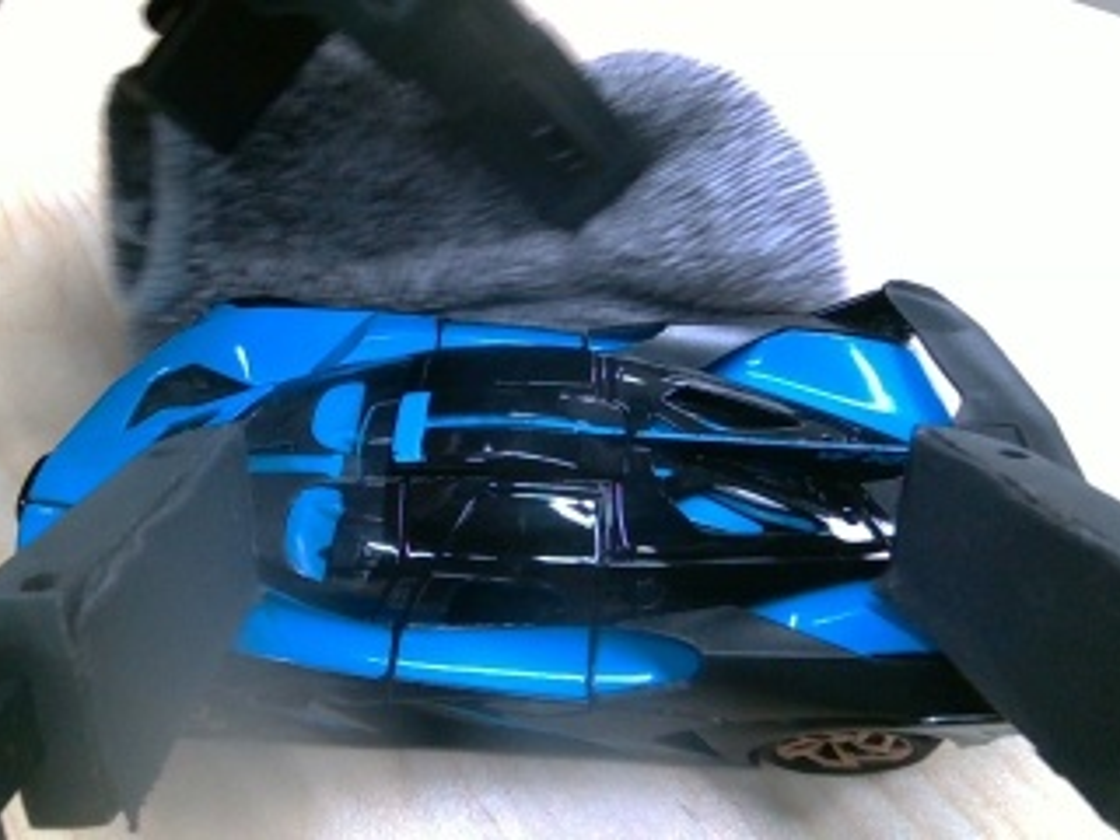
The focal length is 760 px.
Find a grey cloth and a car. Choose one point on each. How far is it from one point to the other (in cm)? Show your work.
Grey cloth: pixel (351, 215), depth ≈ 13.4 cm
Car: pixel (572, 551), depth ≈ 9.4 cm
Difference across the image ≈ 6.3 cm
Depth difference = 13.4 - 9.4 = 4.0 cm
Straight-line distance = sqrt(difference across the image^2 + depth difference^2) = sqrt(6.3^2 + 4.0^2) = 7.5 cm
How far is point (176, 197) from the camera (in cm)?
12.5
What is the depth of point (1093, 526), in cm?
6.3
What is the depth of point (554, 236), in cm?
14.8
